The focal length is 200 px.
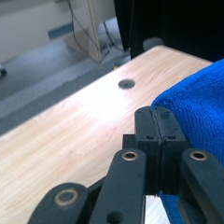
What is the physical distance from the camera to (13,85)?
1.75 m

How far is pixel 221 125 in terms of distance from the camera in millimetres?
127

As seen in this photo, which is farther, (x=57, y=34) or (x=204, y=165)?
(x=57, y=34)

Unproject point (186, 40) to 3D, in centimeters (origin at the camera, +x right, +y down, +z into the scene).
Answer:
(54.7, -52.7, 144.3)

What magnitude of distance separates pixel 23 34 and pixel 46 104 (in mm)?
489

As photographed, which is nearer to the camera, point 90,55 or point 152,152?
point 152,152

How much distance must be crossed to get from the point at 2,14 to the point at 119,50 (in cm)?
102.6

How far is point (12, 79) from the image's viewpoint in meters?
1.82

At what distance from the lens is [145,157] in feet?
0.23

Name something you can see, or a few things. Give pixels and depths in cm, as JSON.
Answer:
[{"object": "desk", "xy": [50, 140], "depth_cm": 46.8}]

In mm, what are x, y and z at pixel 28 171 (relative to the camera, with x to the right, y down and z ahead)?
(-164, 117, 417)

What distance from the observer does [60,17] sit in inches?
58.92

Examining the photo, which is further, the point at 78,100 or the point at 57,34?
the point at 57,34

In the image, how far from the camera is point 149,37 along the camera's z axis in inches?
69.40

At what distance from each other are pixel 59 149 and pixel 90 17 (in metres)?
1.44

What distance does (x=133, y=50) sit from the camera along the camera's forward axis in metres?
1.77

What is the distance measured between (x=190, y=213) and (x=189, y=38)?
1.55m

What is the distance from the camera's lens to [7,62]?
205.5 centimetres
